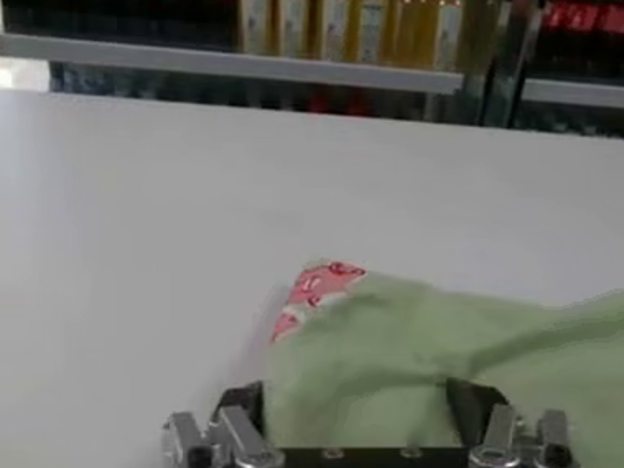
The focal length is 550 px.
line length the shirt near (591, 384) to pixel (532, 9)	83.4 cm
estimated 3D distance, pixel (496, 336) to pixel (494, 279)	8.4 cm
farther-by pixel (532, 9) vs pixel (109, 391)	67.1 cm
